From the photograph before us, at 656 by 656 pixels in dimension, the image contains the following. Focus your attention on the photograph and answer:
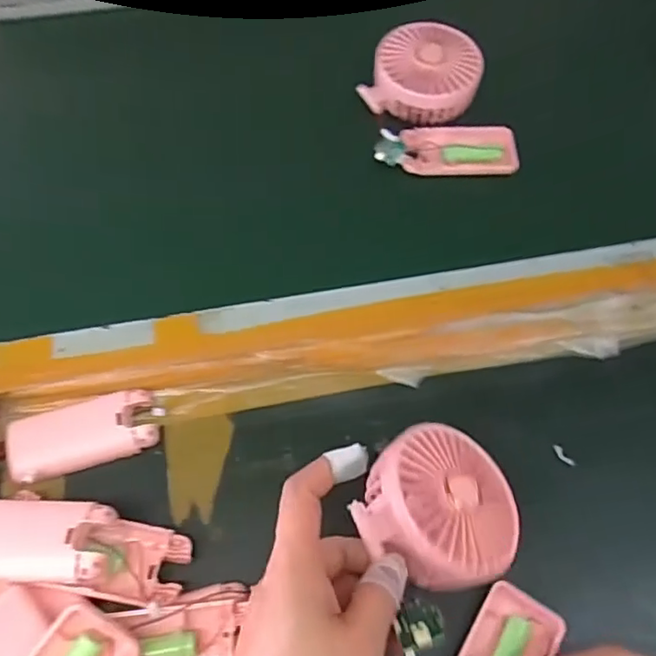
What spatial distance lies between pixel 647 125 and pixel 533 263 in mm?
330

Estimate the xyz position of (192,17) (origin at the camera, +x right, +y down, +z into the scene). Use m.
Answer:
(-0.146, -0.332, 0.625)

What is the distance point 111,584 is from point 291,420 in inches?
5.94

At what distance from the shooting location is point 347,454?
298 millimetres

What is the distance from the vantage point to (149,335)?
41.6cm

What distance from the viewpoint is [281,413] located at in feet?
1.363

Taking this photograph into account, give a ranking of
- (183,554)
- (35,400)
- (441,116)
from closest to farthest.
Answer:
1. (183,554)
2. (35,400)
3. (441,116)

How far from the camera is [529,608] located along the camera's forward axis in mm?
347

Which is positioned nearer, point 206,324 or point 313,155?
point 206,324

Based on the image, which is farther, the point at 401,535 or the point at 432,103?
the point at 432,103

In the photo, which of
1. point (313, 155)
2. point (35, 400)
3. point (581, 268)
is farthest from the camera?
point (313, 155)

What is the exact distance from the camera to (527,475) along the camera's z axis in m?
0.433

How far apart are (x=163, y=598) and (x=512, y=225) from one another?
0.567m

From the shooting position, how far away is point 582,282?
1.452 ft

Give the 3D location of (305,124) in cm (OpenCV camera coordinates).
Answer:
(-2.5, -23.3, 66.9)

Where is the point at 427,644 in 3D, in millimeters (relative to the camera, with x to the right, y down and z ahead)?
(43, 137, 253)

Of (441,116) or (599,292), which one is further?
(441,116)

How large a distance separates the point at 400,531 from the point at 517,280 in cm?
22.3

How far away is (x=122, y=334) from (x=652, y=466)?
0.395 metres

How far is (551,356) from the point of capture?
0.433m

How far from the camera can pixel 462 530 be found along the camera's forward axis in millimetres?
318

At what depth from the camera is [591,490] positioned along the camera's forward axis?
16.61 inches

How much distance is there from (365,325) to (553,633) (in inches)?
8.75
